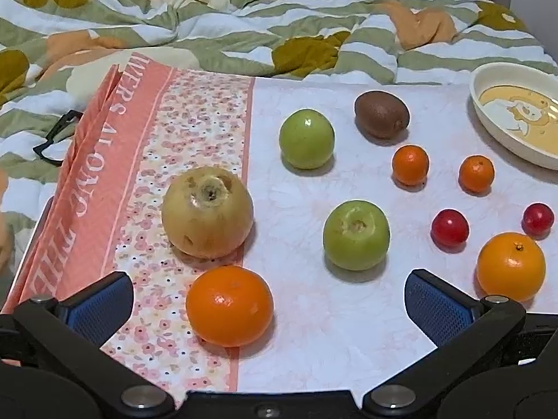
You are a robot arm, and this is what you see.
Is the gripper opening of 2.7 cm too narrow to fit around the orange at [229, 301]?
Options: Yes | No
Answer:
Yes
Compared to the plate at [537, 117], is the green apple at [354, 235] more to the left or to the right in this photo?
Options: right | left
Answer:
left
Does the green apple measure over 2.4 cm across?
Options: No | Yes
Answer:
Yes
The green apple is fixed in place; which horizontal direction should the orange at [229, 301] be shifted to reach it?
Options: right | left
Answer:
right
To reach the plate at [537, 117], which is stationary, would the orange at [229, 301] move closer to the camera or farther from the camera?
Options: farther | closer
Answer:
farther
